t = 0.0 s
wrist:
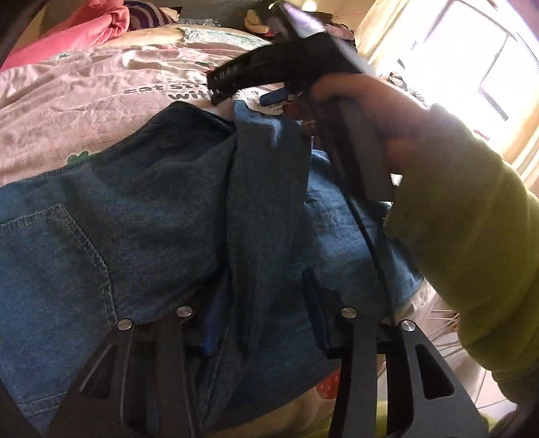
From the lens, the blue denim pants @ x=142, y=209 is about 0.097 meters away.
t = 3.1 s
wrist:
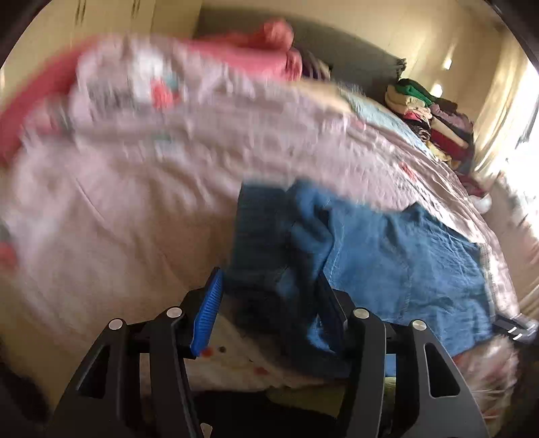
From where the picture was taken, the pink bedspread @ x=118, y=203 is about 0.137 meters away.
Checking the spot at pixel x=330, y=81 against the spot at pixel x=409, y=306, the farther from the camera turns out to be the spot at pixel x=330, y=81.
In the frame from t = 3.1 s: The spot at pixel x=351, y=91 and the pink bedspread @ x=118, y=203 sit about 1.766 meters from each other.
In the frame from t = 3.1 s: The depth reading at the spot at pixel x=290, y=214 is 0.123 meters.
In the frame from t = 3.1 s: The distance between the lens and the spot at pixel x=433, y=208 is 0.301 meters.
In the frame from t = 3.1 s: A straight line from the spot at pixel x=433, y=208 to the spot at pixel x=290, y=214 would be 0.352 meters long.
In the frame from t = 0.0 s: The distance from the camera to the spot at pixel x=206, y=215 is 0.111 meters.
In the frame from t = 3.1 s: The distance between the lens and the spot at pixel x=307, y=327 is 0.097 meters.
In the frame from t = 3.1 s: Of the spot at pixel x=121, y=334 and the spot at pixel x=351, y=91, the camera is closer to the spot at pixel x=121, y=334.
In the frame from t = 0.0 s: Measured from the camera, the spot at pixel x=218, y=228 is 0.112 meters away.
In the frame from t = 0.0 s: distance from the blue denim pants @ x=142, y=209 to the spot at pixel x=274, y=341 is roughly 0.100 meters
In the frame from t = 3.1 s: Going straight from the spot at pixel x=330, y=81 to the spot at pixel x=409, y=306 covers 1.800 meters.
